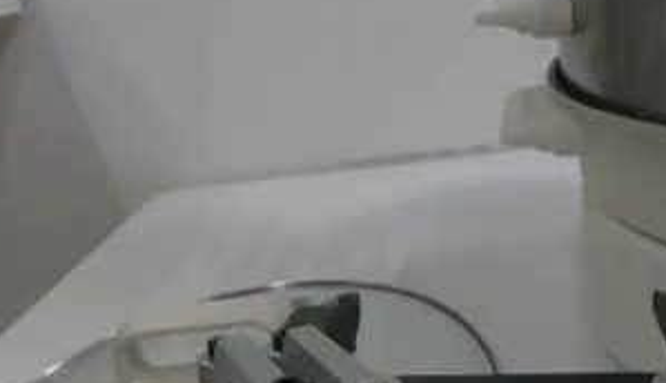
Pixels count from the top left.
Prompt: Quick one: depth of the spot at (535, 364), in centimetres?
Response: It's roughly 39.2 cm from the lens.

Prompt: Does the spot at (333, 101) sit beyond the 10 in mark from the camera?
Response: Yes

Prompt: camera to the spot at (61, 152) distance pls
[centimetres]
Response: About 80.8 cm.

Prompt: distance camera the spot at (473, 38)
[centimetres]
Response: About 68.2 cm.

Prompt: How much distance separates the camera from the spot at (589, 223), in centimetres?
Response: Maybe 36.8 cm.

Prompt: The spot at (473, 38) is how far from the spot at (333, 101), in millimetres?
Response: My estimate is 152 mm.

